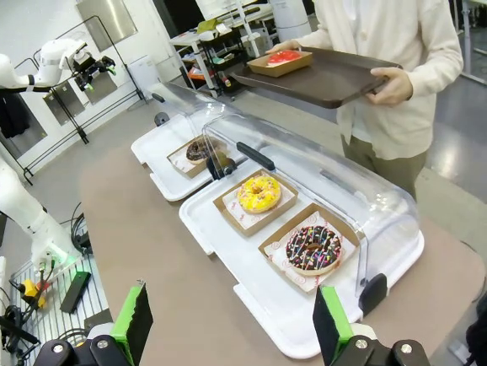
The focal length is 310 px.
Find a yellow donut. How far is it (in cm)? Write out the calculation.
Position in the image: (259, 194)
Edges: (239, 200), (279, 187)
Apparent size = sqrt((279 - 239)**2 + (200 - 187)**2) = 42 px
True size ~ 8.9 cm
Distance = focal length * true size / apparent size = 310 * 8.9 / 42 = 65.7 cm
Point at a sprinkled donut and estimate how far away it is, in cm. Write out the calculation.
Position in the image: (313, 249)
Edges: (286, 253), (341, 248)
Apparent size = sqrt((341 - 286)**2 + (253 - 248)**2) = 55 px
True size ~ 9.4 cm
Distance = focal length * true size / apparent size = 310 * 9.4 / 55 = 53.0 cm
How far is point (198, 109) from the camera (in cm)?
67.0
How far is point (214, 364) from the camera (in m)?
0.451
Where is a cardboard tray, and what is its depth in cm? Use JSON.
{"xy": [218, 201], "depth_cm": 67.2}
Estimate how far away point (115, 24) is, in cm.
336.2
